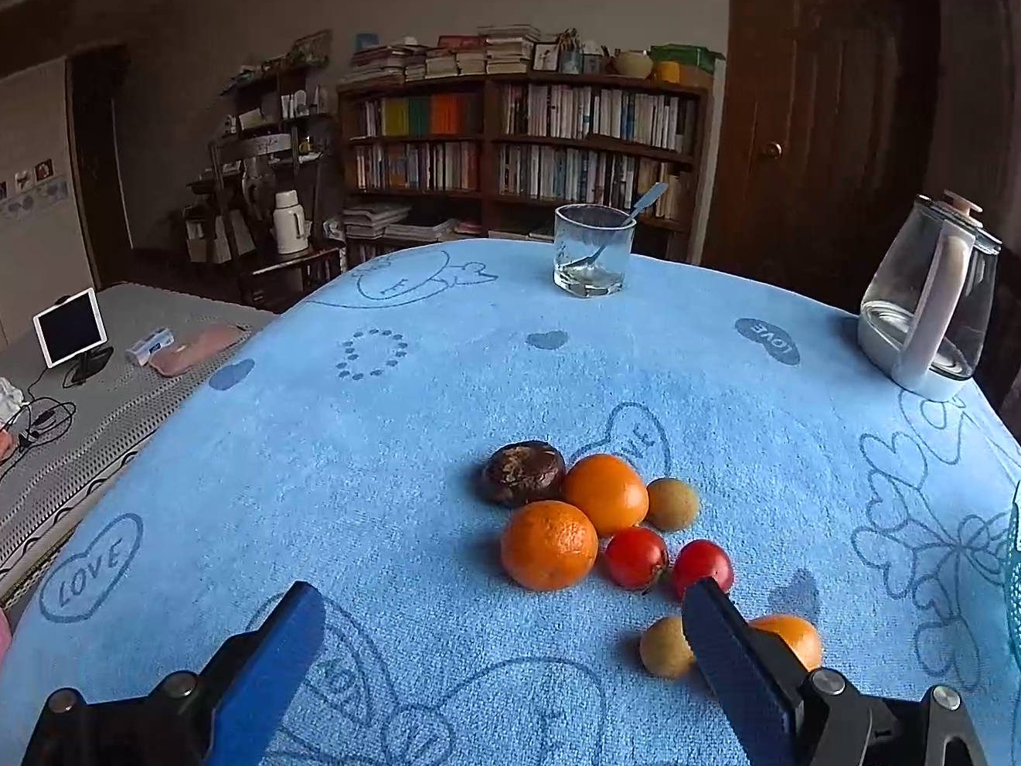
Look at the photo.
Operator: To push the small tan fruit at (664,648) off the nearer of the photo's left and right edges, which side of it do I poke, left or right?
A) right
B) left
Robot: B
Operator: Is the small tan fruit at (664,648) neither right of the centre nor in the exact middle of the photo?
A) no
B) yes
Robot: A
